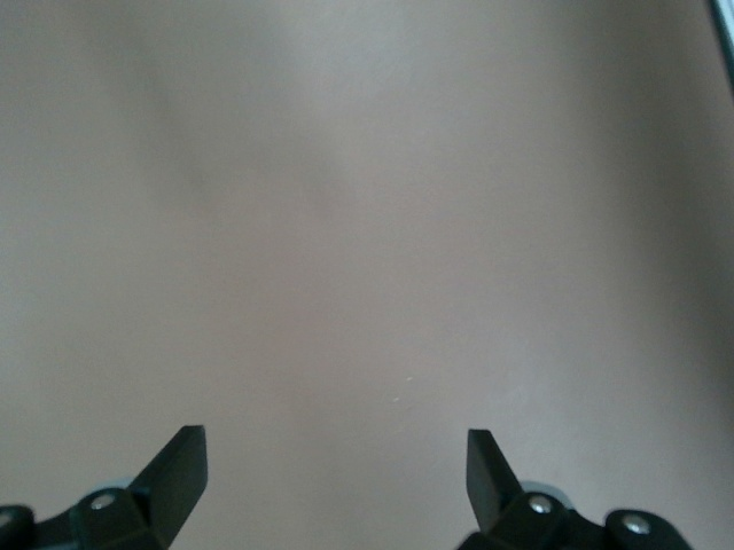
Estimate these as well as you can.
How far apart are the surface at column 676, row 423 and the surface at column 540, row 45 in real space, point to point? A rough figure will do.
I'd say 14 inches.
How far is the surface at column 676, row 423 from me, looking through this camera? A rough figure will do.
I'd say 15 inches.
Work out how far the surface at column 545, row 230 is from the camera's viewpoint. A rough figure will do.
It's about 15 inches away.
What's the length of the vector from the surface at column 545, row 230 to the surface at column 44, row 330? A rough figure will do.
About 19 inches apart.
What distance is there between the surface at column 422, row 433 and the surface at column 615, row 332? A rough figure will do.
Estimated: 8 inches.
